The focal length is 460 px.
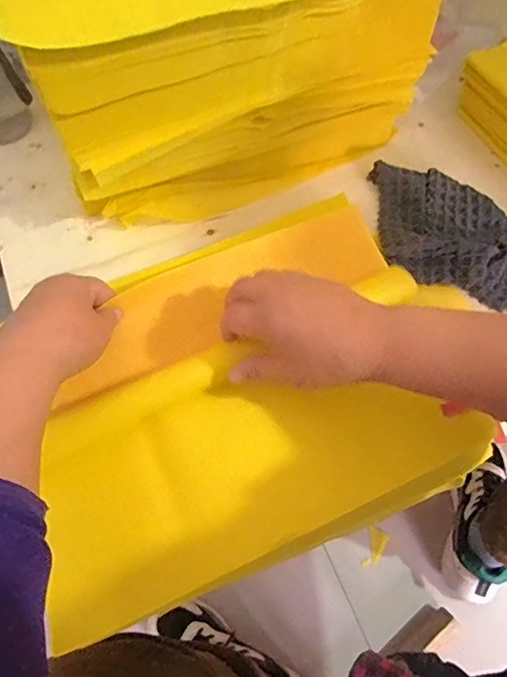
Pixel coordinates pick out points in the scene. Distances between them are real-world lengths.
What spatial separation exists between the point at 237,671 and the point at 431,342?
465 mm

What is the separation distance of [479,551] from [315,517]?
18.37 inches

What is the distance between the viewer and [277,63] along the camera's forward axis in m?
0.41

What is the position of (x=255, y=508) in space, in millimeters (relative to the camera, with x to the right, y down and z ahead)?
(2, 129, 345)

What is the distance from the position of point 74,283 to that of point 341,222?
244mm

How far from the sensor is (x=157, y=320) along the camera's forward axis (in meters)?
0.40

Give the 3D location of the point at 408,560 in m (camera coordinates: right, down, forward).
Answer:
(0.251, 0.360, 0.737)

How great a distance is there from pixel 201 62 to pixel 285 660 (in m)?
0.77

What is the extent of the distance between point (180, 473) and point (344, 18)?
395mm

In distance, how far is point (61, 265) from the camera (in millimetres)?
488

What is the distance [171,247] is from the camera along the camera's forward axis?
50.3 centimetres

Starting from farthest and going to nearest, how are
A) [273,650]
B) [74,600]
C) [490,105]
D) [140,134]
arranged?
[273,650] > [490,105] > [140,134] > [74,600]

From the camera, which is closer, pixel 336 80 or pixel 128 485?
pixel 128 485

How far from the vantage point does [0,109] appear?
53.4cm

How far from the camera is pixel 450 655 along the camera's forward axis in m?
0.66

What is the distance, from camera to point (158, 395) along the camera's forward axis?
37.9 centimetres

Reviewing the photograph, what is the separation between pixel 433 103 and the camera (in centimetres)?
58.2

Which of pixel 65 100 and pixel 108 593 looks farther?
pixel 65 100

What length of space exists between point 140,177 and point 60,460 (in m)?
0.27

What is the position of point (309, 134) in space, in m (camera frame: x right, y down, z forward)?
(0.061, -0.221, 0.506)

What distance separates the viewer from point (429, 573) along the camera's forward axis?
0.73 metres

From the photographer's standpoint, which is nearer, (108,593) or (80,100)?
(108,593)

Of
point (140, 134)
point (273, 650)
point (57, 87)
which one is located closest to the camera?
point (57, 87)
